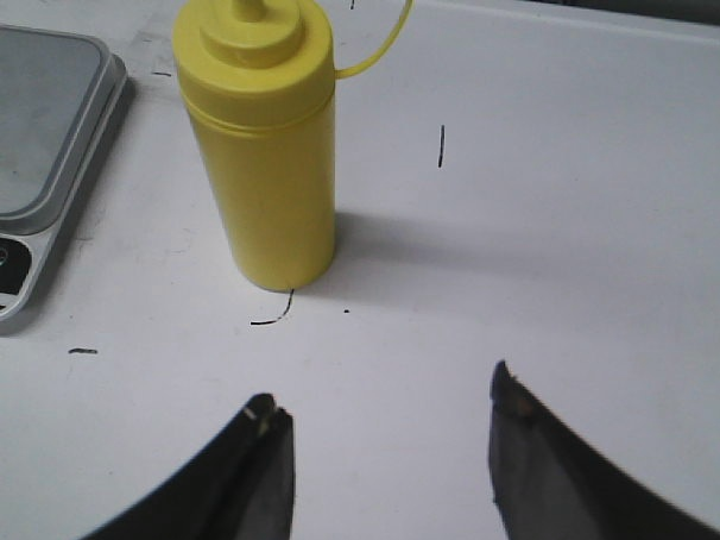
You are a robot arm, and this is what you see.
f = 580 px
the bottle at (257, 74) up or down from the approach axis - up
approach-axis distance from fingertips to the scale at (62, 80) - 28.8 cm
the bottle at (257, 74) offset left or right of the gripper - left 4.7 cm
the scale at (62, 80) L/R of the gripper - left
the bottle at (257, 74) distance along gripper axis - 12.7 cm
